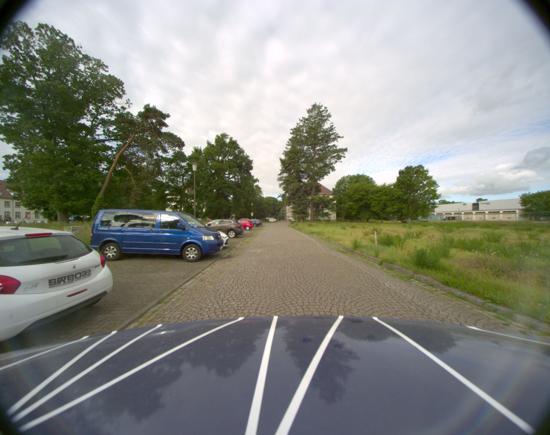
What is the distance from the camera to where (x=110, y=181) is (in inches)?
1201

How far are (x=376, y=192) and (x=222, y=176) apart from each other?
4069 cm

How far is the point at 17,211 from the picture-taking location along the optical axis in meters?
72.3

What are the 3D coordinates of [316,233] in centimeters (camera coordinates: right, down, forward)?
(390, 132, 1890)

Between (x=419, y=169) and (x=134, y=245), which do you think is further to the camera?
(x=419, y=169)

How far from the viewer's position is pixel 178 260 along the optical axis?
26.7 ft

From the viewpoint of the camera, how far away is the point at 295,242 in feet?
43.4

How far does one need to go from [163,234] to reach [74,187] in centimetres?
3138

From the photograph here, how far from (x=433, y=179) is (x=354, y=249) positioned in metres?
38.5

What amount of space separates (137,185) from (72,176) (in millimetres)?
8916

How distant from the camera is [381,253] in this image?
801cm

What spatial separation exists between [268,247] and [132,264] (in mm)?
6462

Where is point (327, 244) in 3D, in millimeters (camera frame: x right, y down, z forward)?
(3429, 1633, 12905)

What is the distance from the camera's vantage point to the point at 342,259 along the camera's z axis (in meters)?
8.04

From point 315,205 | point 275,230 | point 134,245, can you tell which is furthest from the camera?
point 315,205

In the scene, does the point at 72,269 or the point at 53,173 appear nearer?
the point at 72,269

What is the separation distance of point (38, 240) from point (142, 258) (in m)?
5.93

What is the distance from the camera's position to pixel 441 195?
35.8 metres

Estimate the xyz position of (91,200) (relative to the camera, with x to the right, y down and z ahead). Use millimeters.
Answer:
(-27210, -2785, 28509)

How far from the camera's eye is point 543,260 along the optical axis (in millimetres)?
6626

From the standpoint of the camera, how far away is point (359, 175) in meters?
69.4

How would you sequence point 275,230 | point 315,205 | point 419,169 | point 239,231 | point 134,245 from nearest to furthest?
point 134,245 < point 239,231 < point 275,230 < point 419,169 < point 315,205
